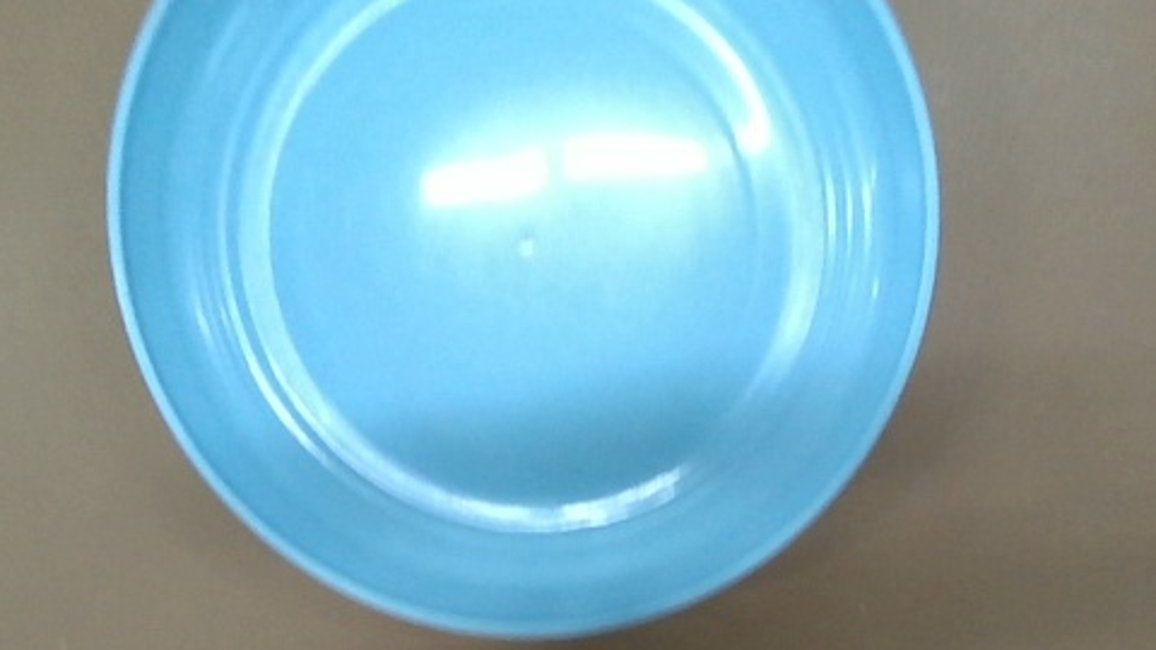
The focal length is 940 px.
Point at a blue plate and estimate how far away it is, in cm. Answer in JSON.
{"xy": [526, 169], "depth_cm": 23.5}
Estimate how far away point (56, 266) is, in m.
0.250
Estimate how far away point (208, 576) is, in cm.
26.4
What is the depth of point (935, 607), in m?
0.256
